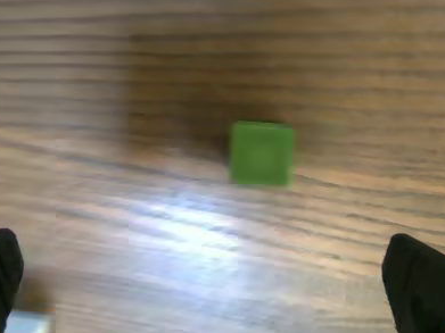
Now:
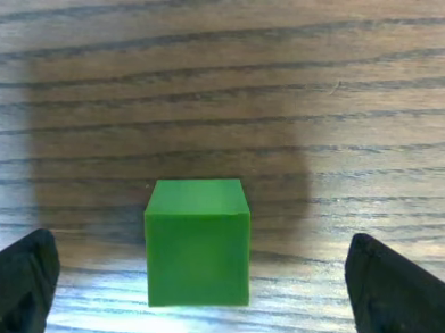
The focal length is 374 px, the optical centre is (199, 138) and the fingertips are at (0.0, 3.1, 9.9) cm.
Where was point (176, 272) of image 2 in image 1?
[248, 162]
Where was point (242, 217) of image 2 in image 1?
[288, 133]
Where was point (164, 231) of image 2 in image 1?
[244, 136]
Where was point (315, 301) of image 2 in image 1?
[329, 214]
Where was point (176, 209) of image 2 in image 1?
[251, 126]
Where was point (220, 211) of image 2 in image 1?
[276, 128]
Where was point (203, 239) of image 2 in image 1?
[265, 144]
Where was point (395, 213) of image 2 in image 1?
[384, 156]
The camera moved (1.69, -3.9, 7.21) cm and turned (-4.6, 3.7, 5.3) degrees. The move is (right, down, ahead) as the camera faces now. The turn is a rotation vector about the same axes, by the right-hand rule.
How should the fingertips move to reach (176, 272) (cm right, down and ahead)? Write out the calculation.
Match in image 1: (248, 162)
Lens distortion: small
With the camera's turn undone = (248, 162) rotated by (4.6, -3.7, -5.3) degrees = (224, 128)
Shift in y = 128 - 272 = -144 px
Pixels from centre = 128 - 138 = -10 px
Depth = (focal length * move down - pixels from centre * move ahead) / shift = (374 * (-3.9) - (-10) * 7.21) / (-144) = (-1458.6 - (-72.1)) / (-144) = -1386.5 / (-144) = 9.6 cm
Right of the camera = (x - centre x) * depth / focal length = (176 - 199) * 9.6 / 374 = -0.6 cm
Down from the camera = (y - centre y) * depth / focal length = (272 - 138) * 9.6 / 374 = 3.4 cm
From the fingertips = (right, down, depth) - fingertips = (-0.6, 3.4, 9.6) - (0.0, 3.1, 9.9) = (-0.6, 0.3, -0.3) cm
Would the fingertips close on that exact spot? yes
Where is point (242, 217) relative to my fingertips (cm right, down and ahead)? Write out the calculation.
Match in image 1: (288, 133)
Lens distortion: small
With the camera's turn undone = (288, 133) rotated by (4.6, -3.7, -5.3) degrees = (261, 96)
Shift in y = 96 - 217 = -121 px
Pixels from centre = 96 - 138 = -42 px
Depth = (focal length * move down - pixels from centre * move ahead) / shift = (374 * (-3.9) - (-42) * 7.21) / (-121) = (-1458.6 - (-302.82)) / (-121) = -1155.78 / (-121) = 9.6 cm
Right of the camera = (x - centre x) * depth / focal length = (242 - 199) * 9.6 / 374 = 1.1 cm
Down from the camera = (y - centre y) * depth / focal length = (217 - 138) * 9.6 / 374 = 2.0 cm
From the fingertips = (right, down, depth) - fingertips = (1.1, 2.0, 9.6) - (0.0, 3.1, 9.9) = (1.1, -1.1, -0.3) cm
Would the fingertips close on that exact spot? maybe
